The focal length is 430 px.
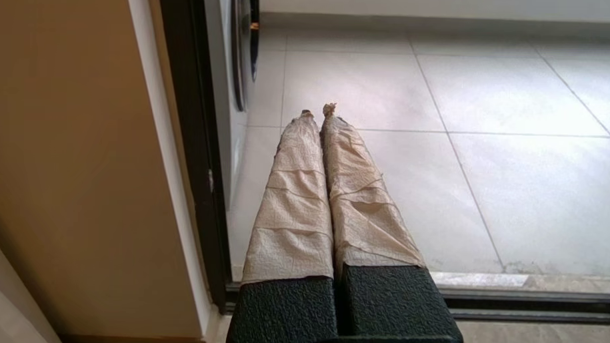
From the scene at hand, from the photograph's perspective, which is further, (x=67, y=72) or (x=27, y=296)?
(x=27, y=296)

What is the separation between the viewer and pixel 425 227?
50.03 inches

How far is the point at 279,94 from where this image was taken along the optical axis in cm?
172.3

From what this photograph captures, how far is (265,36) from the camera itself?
79.70 inches

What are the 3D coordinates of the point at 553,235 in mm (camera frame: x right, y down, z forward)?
(705, 180, 1267)

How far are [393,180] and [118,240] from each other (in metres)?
0.925

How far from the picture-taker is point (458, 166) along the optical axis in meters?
1.458

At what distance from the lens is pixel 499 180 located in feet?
4.671

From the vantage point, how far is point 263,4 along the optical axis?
80.81 inches

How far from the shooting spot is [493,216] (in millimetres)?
1311

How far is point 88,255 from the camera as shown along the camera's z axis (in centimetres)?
69.8

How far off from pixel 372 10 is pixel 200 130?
1.668 metres

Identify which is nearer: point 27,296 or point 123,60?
point 123,60

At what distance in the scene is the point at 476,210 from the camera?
1.326 m

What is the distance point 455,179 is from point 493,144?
25.1cm

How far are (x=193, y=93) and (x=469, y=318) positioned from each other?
0.806 m

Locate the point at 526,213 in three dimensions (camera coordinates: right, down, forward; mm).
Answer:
(658, 124, 1324)

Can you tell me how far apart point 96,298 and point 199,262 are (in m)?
0.195

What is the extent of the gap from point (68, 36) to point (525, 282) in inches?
45.19

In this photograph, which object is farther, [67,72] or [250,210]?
[250,210]

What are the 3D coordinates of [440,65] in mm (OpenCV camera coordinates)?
(589, -465, 1896)

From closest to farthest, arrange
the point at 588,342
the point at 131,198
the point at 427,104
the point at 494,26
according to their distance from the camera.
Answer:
the point at 131,198 < the point at 588,342 < the point at 427,104 < the point at 494,26

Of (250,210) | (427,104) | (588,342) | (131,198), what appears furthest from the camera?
(427,104)
